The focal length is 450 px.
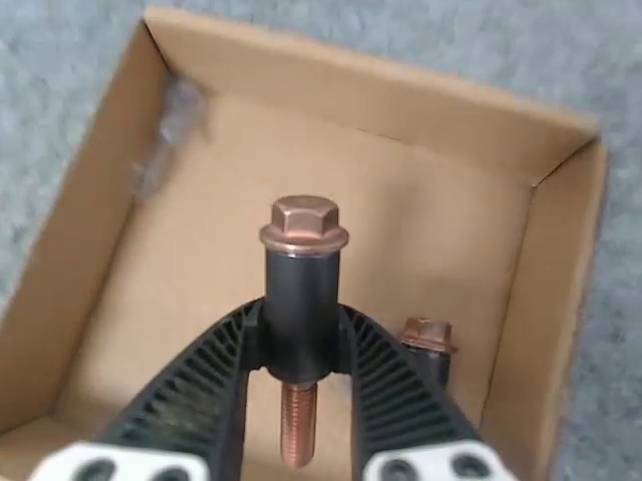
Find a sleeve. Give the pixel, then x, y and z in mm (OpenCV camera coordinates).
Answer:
(299,286), at (-8, 11, 109)

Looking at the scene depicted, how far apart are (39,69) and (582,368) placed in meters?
0.27

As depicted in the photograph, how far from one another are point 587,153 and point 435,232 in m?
0.06

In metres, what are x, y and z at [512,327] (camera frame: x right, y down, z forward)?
(0.069, 0.033, 0.172)

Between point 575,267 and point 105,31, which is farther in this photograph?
point 105,31

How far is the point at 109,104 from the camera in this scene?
0.574 ft

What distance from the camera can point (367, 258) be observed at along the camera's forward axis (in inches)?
7.26

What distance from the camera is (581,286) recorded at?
13.9 cm

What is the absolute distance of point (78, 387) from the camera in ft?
0.59

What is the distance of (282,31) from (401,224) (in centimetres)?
11.0

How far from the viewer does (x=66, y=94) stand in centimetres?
21.2

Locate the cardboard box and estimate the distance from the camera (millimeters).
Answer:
[381, 95], 174 millimeters

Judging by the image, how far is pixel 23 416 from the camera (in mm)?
170

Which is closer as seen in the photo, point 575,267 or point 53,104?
point 575,267

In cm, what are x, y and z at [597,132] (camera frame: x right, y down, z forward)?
(9.2, -3.8, 15.7)

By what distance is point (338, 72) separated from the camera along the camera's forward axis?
0.557 ft

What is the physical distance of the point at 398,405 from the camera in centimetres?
9.0

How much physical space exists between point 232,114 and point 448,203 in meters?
0.10
